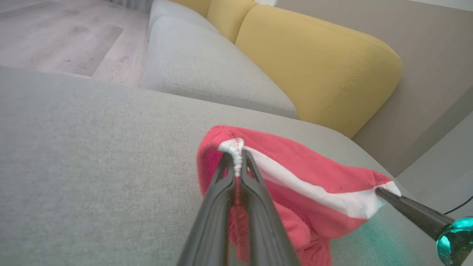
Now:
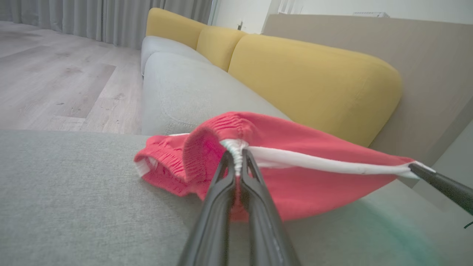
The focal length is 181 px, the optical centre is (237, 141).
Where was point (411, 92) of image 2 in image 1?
[410, 79]
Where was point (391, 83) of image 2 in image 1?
[389, 67]
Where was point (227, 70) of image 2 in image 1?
[234, 41]
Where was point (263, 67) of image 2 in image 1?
[269, 40]
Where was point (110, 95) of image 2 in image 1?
[115, 56]
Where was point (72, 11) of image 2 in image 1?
out of view
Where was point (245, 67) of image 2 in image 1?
[251, 39]
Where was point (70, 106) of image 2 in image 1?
[77, 64]
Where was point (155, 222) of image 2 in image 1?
[129, 142]
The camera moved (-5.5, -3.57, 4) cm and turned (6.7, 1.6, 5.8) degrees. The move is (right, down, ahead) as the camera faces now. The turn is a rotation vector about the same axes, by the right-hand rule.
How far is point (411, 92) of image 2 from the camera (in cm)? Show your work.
Same point in image 1: (410, 79)
Lens distortion: too large to triangulate
Estimated depth ~ 70.6 cm
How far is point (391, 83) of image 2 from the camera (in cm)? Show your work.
Same point in image 1: (389, 67)
Lens distortion: too large to triangulate
Estimated depth ~ 63.9 cm
